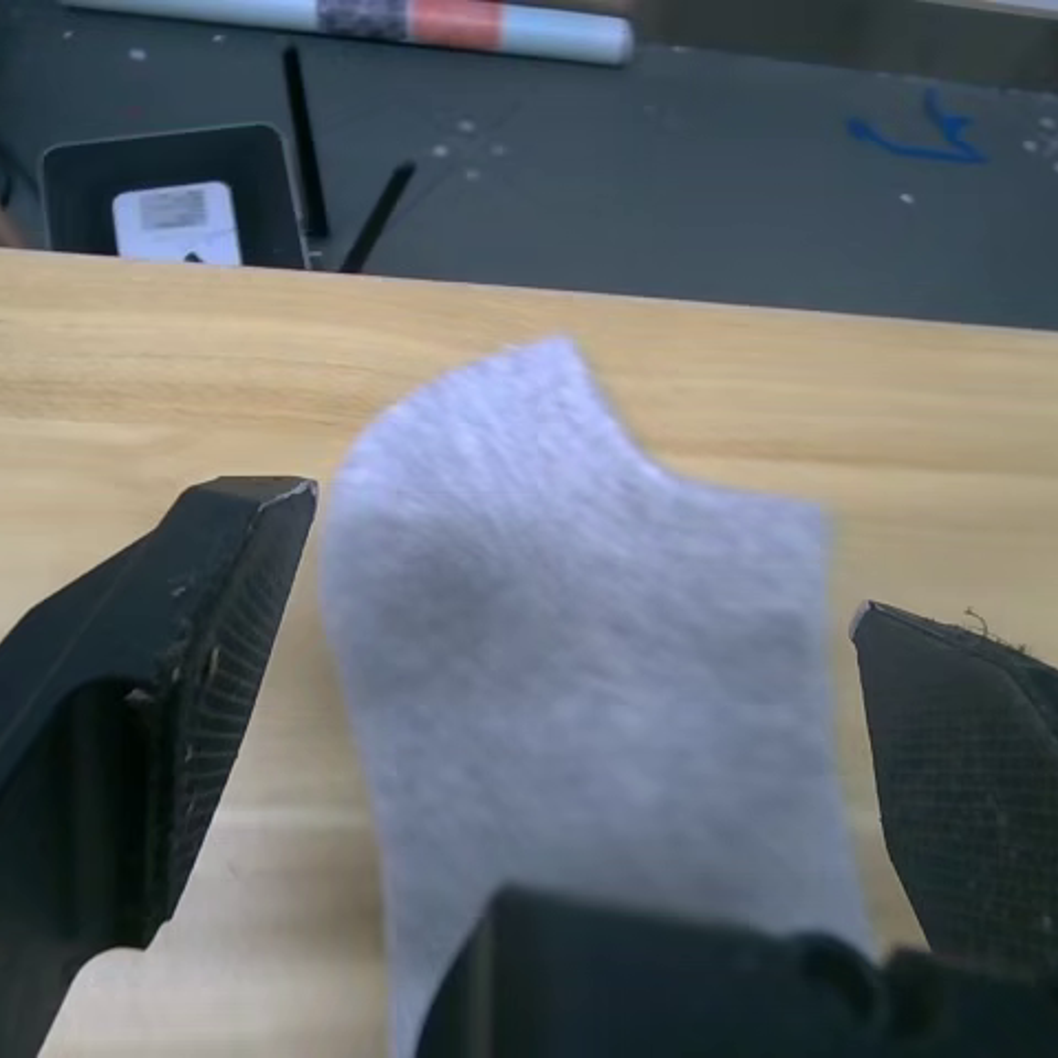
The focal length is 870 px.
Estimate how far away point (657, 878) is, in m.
0.14
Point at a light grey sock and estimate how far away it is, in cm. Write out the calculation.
Pixel: (574, 629)
Endpoints: (350, 718), (823, 642)
Size in pixels = √((823 - 350)² + (718 - 642)²) = 479 px
Physical size ≈ 8.2 cm
Distance = focal length · physical size / size in pixels = 870 · 8.2 / 479 = 14.9 cm
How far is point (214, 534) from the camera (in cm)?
7.5
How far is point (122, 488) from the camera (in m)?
0.16
